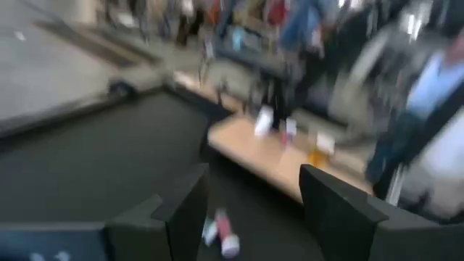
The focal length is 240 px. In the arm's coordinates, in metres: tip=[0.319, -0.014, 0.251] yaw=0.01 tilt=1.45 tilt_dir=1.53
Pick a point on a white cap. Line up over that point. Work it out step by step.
White cap: at (230, 242)
Where the gripper would land: below the image
Error right in the image: about 0.075 m
Error up in the image: about 0.139 m
Image right, in the arm's axes = (cos(yaw), sin(yaw)) = (cos(0.01), sin(0.01)) = (1.000, 0.010)
Image up, in the arm's axes = (-sin(yaw), cos(yaw)) = (-0.010, 1.000)
Move = error right * image right + error up * image up = 0.075 * (1.000, 0.010) + 0.139 * (-0.010, 1.000) = (0.074, 0.140) m
New position = tip + move = (0.319, -0.014) + (0.074, 0.140) = (0.393, 0.126) m
Length of the move = sqrt(0.074^2 + 0.140^2) = 0.158 m
Lined up before the move (within 0.02 m)? 0.158 >= 0.02, so no
